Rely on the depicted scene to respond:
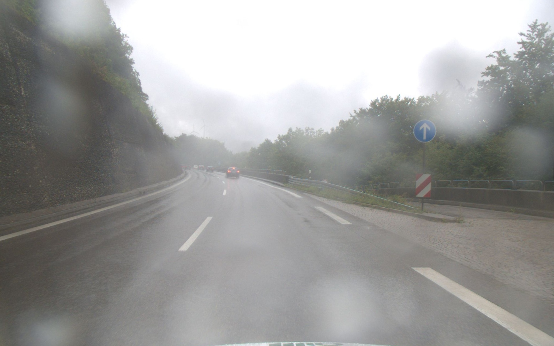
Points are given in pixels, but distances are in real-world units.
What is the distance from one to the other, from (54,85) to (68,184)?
4304 millimetres

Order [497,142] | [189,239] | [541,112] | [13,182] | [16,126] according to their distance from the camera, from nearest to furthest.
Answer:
[189,239] → [13,182] → [16,126] → [541,112] → [497,142]

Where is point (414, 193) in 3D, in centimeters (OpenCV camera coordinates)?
(457, 77, 1599)

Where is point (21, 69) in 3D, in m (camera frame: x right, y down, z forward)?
(-9.13, -3.37, 16.36)

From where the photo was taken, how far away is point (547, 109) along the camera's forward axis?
2403cm

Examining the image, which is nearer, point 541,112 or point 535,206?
point 535,206

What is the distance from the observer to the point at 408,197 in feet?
52.7

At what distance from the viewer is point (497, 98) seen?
4217 cm

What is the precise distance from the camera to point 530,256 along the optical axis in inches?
334

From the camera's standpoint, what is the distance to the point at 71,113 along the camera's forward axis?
66.9ft

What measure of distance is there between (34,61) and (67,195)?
16.6ft

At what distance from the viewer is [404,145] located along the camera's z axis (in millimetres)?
16167

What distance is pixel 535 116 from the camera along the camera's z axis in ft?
81.2

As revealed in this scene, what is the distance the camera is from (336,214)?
628 inches

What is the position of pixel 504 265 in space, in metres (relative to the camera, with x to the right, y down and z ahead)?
(3.59, 1.46, 7.50)

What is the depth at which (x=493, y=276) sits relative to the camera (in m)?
6.73

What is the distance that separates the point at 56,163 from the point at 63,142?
5.34ft

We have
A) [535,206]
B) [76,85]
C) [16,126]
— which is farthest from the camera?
[76,85]

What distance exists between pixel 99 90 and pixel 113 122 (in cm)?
198

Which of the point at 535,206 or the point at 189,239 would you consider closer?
the point at 189,239

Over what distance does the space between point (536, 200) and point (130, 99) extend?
2801cm

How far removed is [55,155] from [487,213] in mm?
16425

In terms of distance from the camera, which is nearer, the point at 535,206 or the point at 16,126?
the point at 16,126
